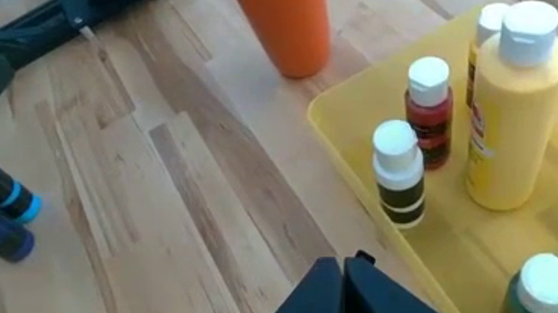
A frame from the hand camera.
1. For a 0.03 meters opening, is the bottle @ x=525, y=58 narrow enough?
No.
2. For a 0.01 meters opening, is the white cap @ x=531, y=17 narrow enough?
No.
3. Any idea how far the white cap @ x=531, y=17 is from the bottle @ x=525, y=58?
0.020 meters.
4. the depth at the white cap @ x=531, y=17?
0.249 meters.
